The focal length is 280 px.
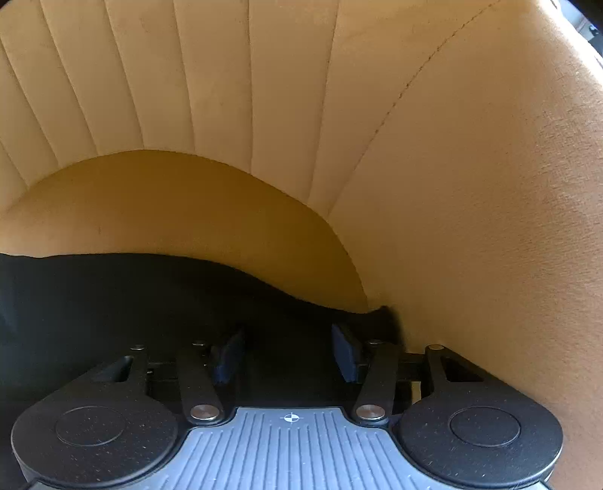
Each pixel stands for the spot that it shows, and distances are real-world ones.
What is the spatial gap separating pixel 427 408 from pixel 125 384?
0.250 feet

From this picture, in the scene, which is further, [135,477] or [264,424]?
[264,424]

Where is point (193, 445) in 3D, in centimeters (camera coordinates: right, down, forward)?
(-1.9, 3.7, 4.6)

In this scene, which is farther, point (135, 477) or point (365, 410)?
point (365, 410)

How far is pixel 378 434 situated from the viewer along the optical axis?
0.049 m

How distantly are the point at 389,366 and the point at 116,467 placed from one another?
7.6 centimetres

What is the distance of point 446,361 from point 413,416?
0.121ft

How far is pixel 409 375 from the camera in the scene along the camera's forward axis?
0.260 ft

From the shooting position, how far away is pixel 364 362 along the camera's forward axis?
0.085 m

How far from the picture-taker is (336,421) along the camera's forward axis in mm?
55

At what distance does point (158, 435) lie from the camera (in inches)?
1.79

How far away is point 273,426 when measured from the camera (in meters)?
0.053

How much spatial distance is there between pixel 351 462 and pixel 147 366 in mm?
63

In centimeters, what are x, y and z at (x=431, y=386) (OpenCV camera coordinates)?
(4.0, 3.4, 6.5)

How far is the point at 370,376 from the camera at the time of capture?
0.238 ft

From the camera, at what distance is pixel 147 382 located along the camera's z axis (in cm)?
6.6

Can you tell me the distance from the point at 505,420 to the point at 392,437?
0.029 metres

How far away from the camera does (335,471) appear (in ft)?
0.133

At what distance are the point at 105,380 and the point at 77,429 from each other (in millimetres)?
25

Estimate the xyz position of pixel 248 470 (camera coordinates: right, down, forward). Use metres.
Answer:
(-0.007, 0.038, 0.041)
